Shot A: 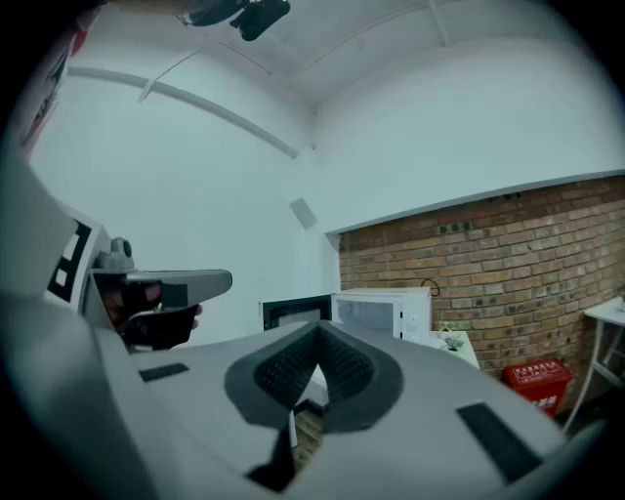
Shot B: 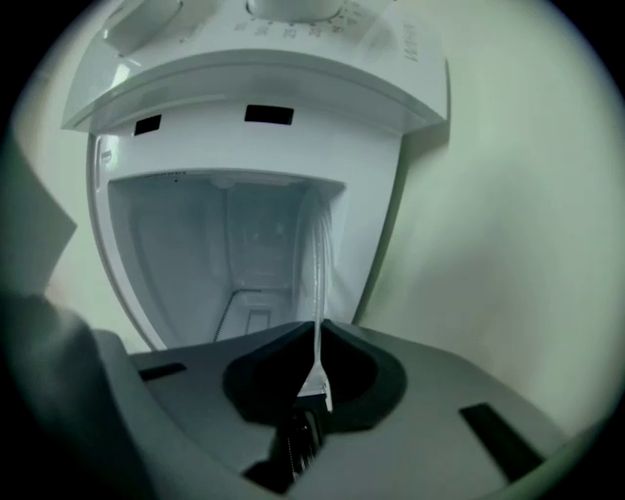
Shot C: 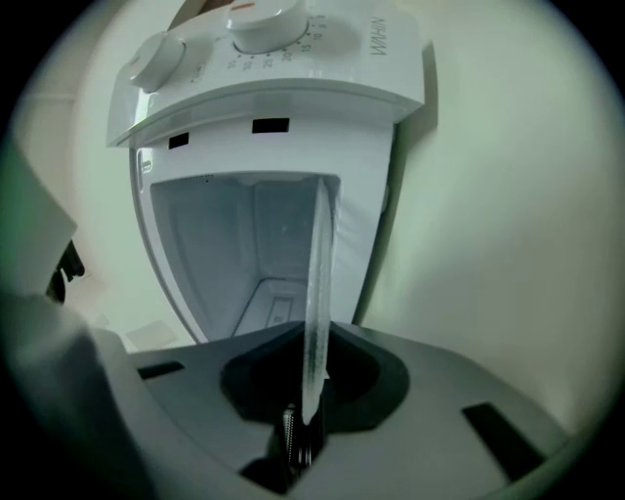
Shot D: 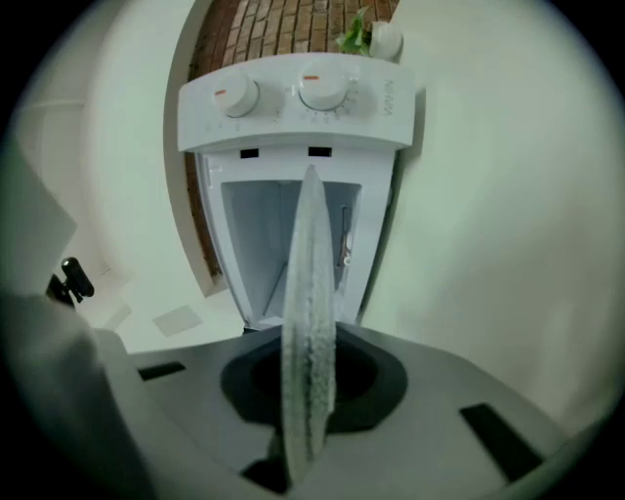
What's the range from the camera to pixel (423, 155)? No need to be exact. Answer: Approximately 109 mm.
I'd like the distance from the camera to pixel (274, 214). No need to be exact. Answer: About 371 mm.
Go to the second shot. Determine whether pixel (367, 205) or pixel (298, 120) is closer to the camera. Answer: Pixel (298, 120) sits closer.
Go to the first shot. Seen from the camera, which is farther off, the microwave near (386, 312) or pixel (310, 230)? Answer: Pixel (310, 230) is the more distant one.
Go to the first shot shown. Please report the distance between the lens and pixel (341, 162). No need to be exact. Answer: I'd say 1053 mm.
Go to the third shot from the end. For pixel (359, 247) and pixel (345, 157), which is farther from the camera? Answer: It would be pixel (359, 247).
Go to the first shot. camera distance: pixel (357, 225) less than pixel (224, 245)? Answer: No.
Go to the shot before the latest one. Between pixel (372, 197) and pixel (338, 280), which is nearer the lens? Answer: Looks like pixel (372, 197).
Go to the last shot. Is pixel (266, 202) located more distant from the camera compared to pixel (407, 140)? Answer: Yes.
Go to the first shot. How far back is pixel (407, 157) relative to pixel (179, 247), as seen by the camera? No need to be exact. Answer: It's 161 mm farther away.
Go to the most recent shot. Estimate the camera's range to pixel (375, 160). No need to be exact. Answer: Looks like 136 mm.
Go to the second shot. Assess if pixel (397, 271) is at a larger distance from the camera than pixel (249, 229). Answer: No.
